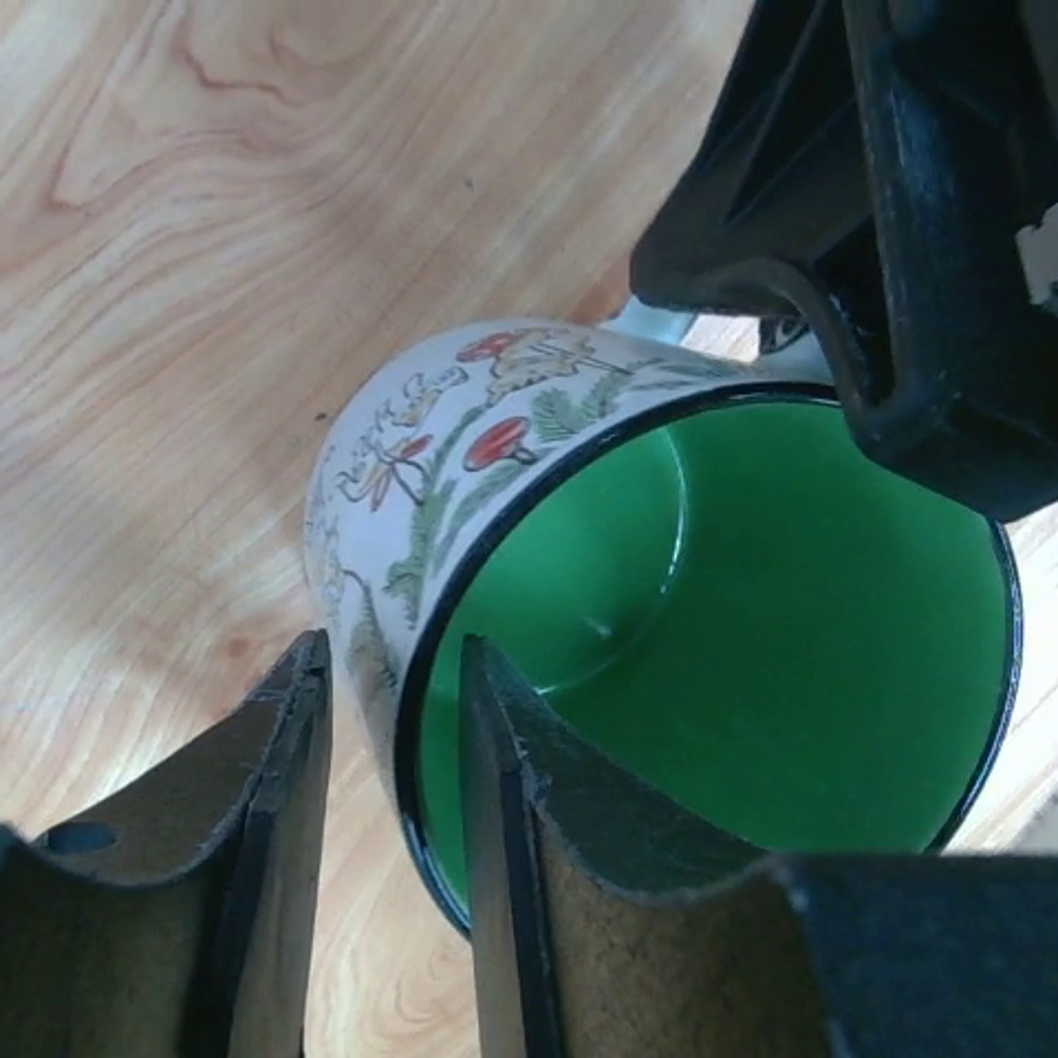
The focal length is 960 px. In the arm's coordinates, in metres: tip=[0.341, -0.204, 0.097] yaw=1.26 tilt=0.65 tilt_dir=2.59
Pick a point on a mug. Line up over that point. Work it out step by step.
Mug: pixel (602, 497)
Spot straight below the gripper: (393, 649)
Offset right in the image ≈ 0.065 m
Offset up in the image ≈ 0.007 m
Image right, in the arm's axes = (cos(yaw), sin(yaw)) = (cos(1.26), sin(1.26)) = (0.306, 0.952)
Image up, in the arm's axes = (-sin(yaw), cos(yaw)) = (-0.952, 0.306)
Move = offset right · image right + offset up · image up = 0.065 · (0.306, 0.952) + 0.007 · (-0.952, 0.306) = (0.013, 0.064) m
Target = tip + move = (0.341, -0.204) + (0.013, 0.064) = (0.354, -0.140) m
Length of the move = √(0.013² + 0.064²) = 0.065 m
Lined up already (within 0.02 m)? 0.065 ≥ 0.02, so no
